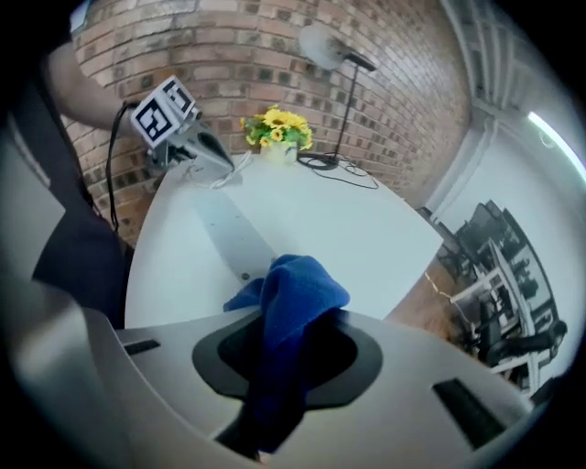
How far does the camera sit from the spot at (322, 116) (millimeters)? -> About 473 millimeters.
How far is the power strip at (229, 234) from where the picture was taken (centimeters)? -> About 21.2 centimeters.
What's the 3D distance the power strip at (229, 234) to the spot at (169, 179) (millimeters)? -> About 289 millimeters.
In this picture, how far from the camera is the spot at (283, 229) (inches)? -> About 9.5 inches.
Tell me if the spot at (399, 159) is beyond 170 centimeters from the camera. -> No.
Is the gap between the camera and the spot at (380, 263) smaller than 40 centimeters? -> Yes.
